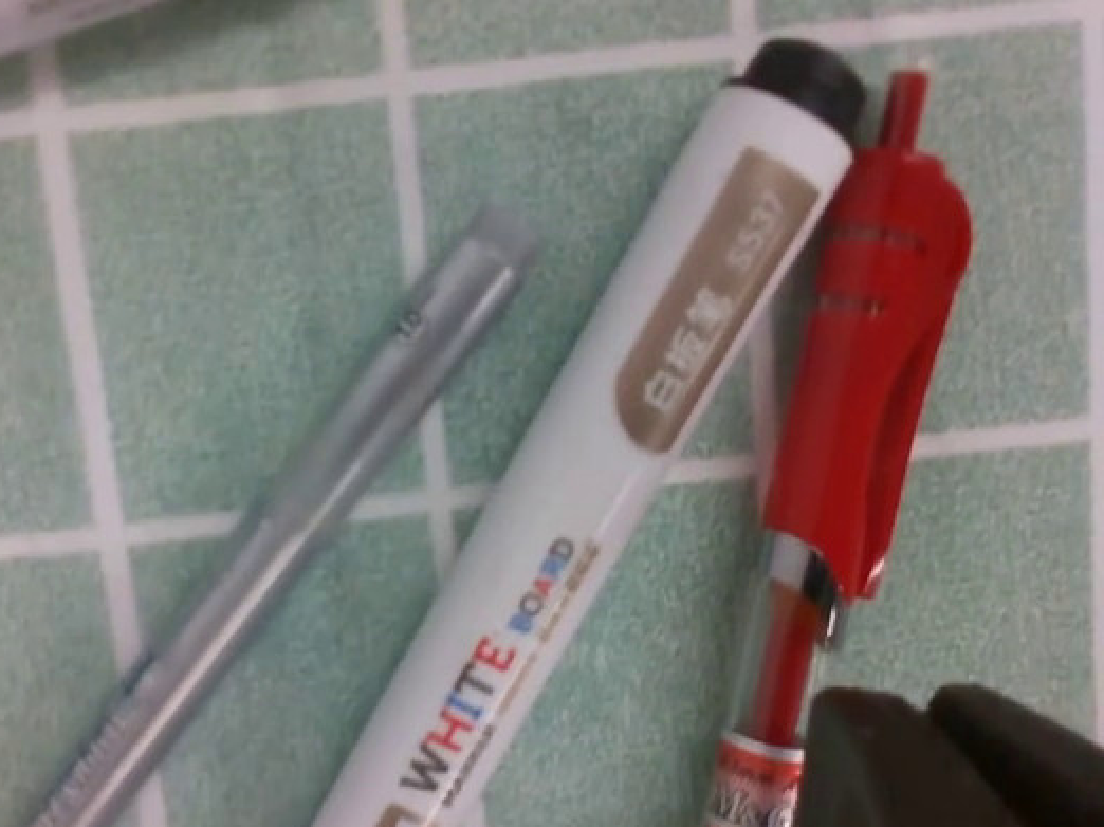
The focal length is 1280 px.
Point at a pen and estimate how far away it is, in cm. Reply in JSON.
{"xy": [899, 227], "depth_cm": 14.5}
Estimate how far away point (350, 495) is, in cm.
15.2
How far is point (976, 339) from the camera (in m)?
0.16
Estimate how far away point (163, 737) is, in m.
0.15
